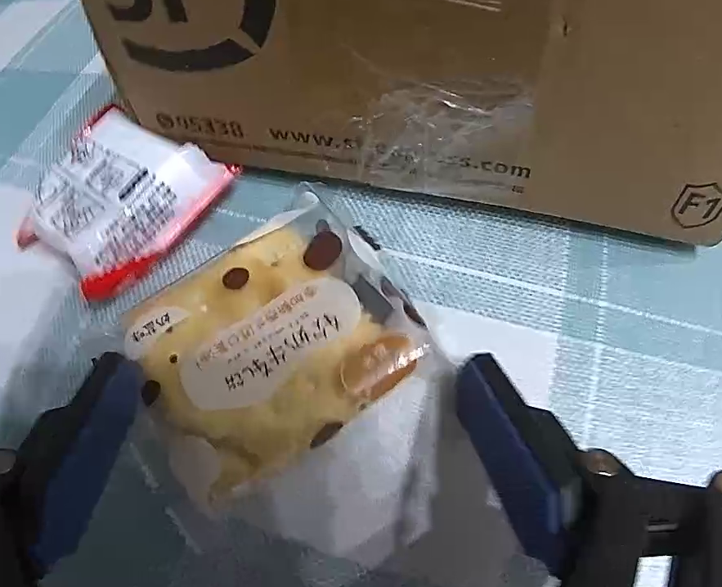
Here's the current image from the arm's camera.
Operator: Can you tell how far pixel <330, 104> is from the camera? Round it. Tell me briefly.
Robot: It's roughly 12 cm from the lens.
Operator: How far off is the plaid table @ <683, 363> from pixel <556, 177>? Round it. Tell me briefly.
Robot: Around 6 cm.
